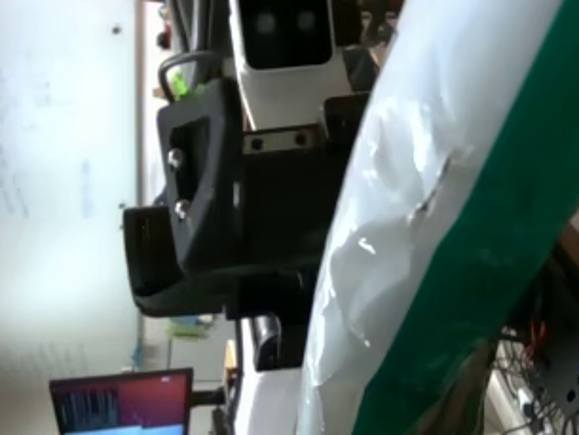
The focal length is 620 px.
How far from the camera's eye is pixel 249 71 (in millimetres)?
284

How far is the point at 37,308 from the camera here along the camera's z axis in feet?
9.55

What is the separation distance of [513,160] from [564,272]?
422 millimetres

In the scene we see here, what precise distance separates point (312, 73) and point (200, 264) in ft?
0.34

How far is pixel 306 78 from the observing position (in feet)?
0.93

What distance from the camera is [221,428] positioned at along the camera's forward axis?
177.3 centimetres

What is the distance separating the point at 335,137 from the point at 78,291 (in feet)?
9.47

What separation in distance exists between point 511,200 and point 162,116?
20.5cm

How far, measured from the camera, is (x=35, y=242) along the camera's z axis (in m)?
2.74

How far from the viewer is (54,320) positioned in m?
2.98

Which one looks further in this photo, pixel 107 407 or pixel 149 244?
pixel 107 407

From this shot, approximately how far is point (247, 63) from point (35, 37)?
90.64 inches

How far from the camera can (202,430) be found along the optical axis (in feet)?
6.54

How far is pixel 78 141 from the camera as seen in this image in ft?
8.46

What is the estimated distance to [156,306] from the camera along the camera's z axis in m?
0.35

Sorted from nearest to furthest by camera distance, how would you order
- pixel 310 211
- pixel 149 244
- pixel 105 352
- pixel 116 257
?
1. pixel 310 211
2. pixel 149 244
3. pixel 116 257
4. pixel 105 352

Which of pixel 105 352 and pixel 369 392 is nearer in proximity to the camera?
pixel 369 392

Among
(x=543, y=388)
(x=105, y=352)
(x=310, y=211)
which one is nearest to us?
(x=310, y=211)

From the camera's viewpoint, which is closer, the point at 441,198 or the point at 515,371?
the point at 441,198

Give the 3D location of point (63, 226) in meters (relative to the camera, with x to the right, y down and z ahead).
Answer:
(-0.992, 0.046, 2.750)

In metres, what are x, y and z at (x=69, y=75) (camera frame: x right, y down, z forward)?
(-0.843, -0.543, 2.428)

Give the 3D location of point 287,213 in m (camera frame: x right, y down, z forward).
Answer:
(0.000, -0.001, 0.252)

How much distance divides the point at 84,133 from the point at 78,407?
1.29 m
